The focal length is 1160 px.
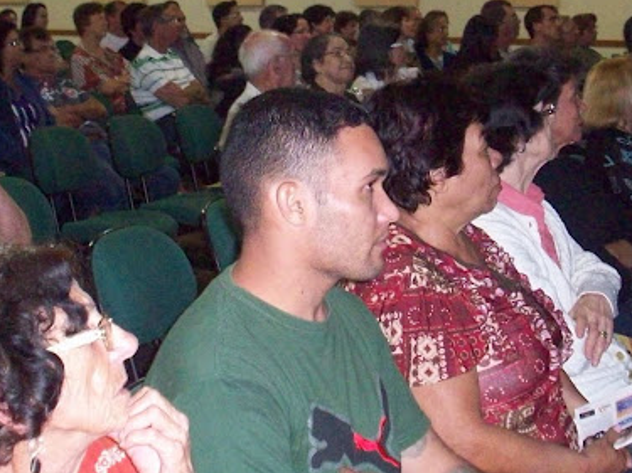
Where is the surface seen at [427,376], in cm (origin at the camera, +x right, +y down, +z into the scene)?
(20, 25, 210)

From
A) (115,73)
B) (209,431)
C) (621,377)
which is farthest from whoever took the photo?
(115,73)

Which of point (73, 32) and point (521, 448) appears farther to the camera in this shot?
point (73, 32)

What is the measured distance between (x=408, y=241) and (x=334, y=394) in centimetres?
55

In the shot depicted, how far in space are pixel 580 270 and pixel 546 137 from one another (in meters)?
0.37

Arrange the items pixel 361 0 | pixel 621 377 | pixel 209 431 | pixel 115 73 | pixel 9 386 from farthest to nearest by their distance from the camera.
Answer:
pixel 361 0 → pixel 115 73 → pixel 621 377 → pixel 209 431 → pixel 9 386

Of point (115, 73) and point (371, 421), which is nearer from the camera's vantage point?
point (371, 421)

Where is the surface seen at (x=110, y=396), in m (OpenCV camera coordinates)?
(-0.25, 0.19, 1.42)

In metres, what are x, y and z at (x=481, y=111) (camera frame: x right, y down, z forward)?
(0.35, -0.27, 2.47)

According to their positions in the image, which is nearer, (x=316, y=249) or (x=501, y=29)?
(x=316, y=249)

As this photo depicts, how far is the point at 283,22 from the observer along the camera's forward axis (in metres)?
8.92

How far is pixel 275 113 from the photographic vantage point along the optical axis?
1796 millimetres

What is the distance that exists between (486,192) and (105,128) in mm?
5171

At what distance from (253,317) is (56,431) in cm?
40

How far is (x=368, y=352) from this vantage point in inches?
74.5

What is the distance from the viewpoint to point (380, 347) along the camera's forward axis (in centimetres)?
194

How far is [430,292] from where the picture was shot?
2.15 m

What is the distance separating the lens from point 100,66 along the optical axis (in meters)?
8.19

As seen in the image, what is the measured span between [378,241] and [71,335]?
57cm

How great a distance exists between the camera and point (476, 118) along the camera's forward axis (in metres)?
2.43

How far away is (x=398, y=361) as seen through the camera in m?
2.10

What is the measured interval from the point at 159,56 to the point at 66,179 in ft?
8.59

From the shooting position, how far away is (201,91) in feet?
25.5
